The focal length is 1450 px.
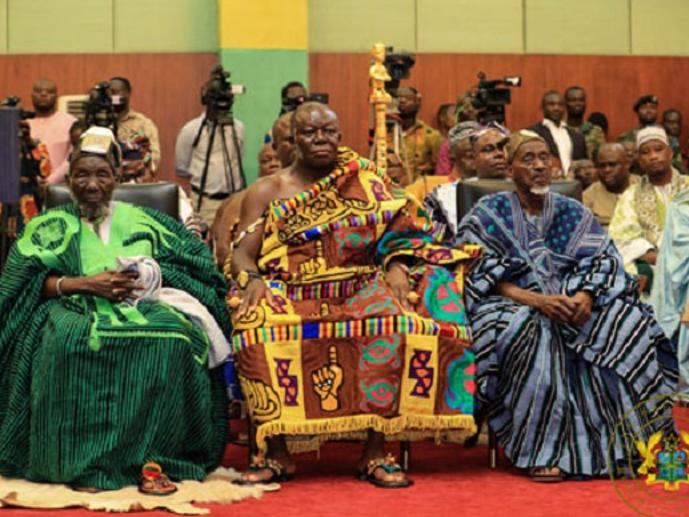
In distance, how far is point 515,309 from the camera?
5.75 metres

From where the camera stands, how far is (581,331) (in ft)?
18.8

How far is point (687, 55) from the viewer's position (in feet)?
45.7

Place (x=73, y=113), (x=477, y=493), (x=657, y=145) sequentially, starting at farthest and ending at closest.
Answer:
(x=73, y=113)
(x=657, y=145)
(x=477, y=493)

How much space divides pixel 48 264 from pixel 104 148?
507mm

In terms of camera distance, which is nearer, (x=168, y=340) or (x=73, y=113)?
(x=168, y=340)

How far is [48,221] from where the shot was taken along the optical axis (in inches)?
223

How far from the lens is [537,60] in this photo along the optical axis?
44.7ft

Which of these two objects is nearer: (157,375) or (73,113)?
(157,375)

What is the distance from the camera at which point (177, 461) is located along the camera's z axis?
17.5 feet

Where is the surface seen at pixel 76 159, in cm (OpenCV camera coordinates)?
(-105, -39, 567)

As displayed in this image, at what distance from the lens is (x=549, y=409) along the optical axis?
18.4ft

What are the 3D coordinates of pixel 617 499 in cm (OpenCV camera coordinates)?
(96, 84, 509)

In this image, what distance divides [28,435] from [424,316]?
1565mm

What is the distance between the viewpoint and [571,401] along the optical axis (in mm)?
5651

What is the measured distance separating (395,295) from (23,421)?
4.87 ft

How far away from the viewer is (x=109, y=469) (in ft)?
17.0

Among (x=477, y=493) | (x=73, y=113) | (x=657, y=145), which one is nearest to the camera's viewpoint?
(x=477, y=493)

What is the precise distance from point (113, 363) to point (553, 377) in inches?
67.1

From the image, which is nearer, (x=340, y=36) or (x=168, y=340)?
(x=168, y=340)

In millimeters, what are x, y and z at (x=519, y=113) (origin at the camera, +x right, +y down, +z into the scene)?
(1631, -1351, 13555)

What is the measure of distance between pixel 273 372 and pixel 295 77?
7.30 m

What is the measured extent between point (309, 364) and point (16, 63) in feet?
27.4
